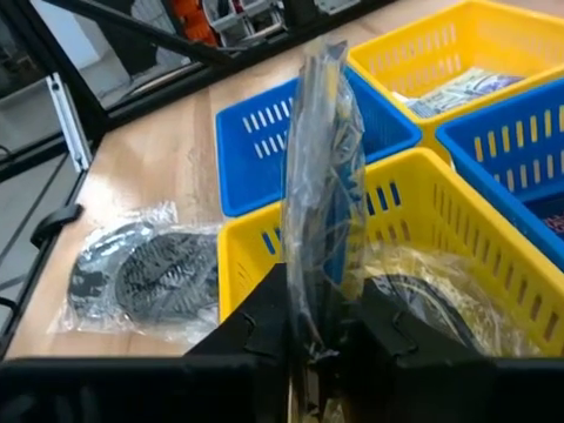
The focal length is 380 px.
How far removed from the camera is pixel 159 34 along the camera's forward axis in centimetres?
52.8

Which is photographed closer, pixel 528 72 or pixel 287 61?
pixel 528 72

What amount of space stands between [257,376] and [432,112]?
0.922 ft

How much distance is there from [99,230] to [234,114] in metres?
0.169

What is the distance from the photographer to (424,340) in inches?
2.49

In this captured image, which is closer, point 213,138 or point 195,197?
point 195,197

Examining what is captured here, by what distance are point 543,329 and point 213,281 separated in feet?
0.563

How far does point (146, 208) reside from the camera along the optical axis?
1.180ft

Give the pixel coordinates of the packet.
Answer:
(320, 176)

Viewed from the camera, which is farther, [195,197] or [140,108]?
[140,108]

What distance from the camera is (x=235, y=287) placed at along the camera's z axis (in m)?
0.168

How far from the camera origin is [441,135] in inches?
7.44

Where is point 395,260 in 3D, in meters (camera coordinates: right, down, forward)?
(0.054, 0.024, 0.185)

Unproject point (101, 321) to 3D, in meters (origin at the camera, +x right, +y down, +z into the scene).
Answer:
(-0.126, 0.077, 0.259)

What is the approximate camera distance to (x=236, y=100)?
0.495 m

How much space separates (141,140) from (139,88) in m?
0.219

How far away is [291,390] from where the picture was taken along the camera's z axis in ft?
0.235

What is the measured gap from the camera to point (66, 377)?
0.034 meters
